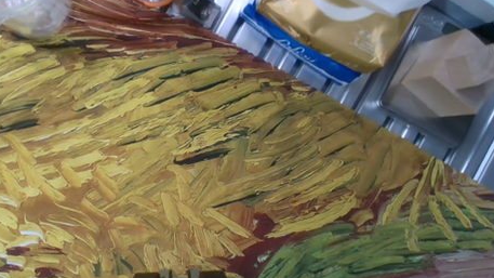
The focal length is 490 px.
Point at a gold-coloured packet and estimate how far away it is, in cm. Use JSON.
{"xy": [342, 13], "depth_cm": 46.1}
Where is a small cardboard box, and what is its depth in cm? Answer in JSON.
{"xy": [450, 67], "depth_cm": 46.4}
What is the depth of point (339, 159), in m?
0.543
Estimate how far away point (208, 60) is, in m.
0.532
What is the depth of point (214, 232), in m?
0.534
